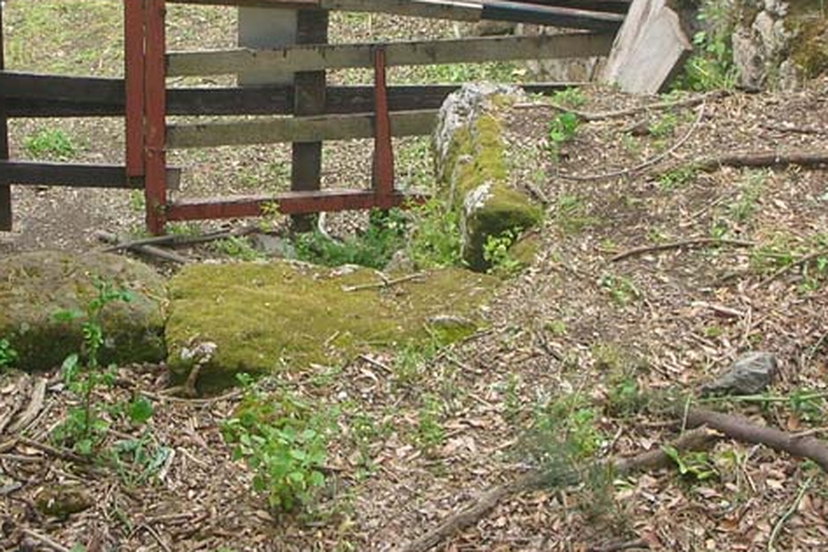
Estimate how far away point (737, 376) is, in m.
4.690
